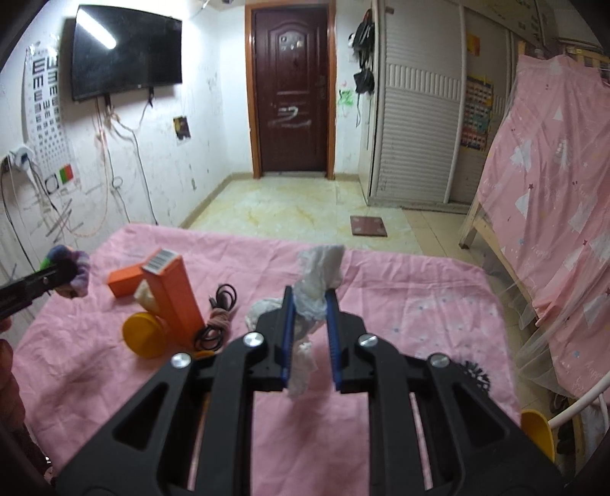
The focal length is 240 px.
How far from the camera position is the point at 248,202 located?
2.108 meters

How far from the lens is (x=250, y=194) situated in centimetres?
227.7

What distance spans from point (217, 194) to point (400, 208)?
1.806 meters

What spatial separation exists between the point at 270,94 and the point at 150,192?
1.632m

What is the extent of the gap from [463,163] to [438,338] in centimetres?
217.6

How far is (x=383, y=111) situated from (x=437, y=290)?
5.744 ft

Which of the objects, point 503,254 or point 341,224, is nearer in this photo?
point 503,254

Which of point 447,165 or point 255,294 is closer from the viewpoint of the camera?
point 255,294

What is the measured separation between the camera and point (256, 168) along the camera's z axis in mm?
2538

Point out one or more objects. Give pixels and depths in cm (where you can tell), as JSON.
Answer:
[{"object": "coiled black cable", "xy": [221, 301]}, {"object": "yellow lid", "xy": [143, 332], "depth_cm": 15.4}, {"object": "yellow bowl", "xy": [538, 435]}, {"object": "crumpled white tissue", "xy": [317, 279], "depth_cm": 12.1}, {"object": "leaning orange box", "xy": [174, 294], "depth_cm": 13.5}]

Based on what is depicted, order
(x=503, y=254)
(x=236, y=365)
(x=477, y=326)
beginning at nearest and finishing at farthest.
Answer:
1. (x=236, y=365)
2. (x=477, y=326)
3. (x=503, y=254)

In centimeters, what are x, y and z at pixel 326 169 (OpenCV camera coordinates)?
(19.2, -80.5, 256.9)

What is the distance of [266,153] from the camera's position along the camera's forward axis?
249.8cm

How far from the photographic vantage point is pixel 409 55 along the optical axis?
4.104 ft

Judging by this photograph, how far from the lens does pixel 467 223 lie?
1.430 metres

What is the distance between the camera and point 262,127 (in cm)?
232.4

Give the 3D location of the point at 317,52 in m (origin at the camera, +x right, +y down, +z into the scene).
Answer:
(0.086, -1.954, 1.858)

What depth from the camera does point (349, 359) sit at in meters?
0.074
